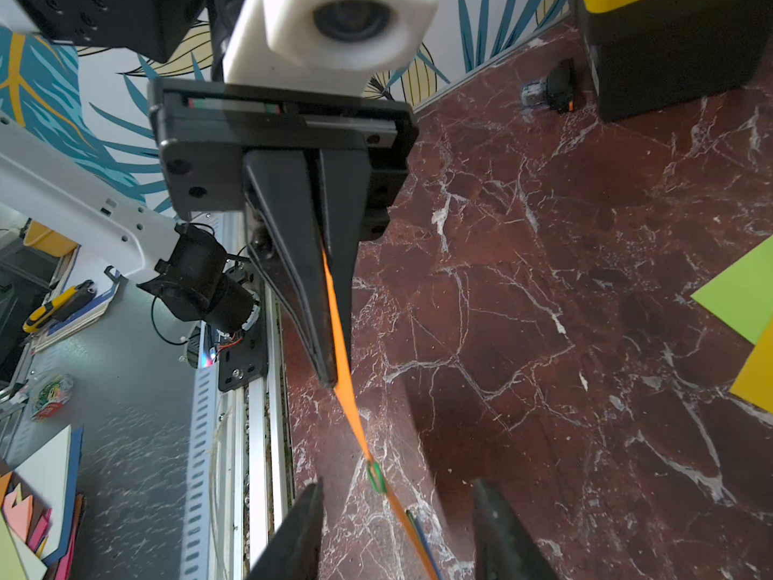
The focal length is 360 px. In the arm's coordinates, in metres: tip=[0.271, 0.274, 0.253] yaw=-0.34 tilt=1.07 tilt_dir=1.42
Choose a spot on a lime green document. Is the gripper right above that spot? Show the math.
Lime green document: at (743, 294)
Going straight down, the gripper lands at: (498, 531)
Gap right in the picture ≈ 0.220 m
Gap up in the picture ≈ 0.153 m
Picture right, in the arm's axes = (cos(yaw), sin(yaw)) = (cos(-0.34), sin(-0.34)) = (0.943, -0.333)
Picture up, in the arm's axes = (-sin(yaw), cos(yaw)) = (0.333, 0.943)
Move = gap right · picture right + gap up · picture up = 0.220 · (0.943, -0.333) + 0.153 · (0.333, 0.943) = (0.258, 0.071) m
Target = tip + move = (0.271, 0.274) + (0.258, 0.071) = (0.529, 0.345) m
Distance to move = √(0.258² + 0.071²) = 0.268 m
Lined up (within 0.02 m)? 0.268 ≥ 0.02, so no
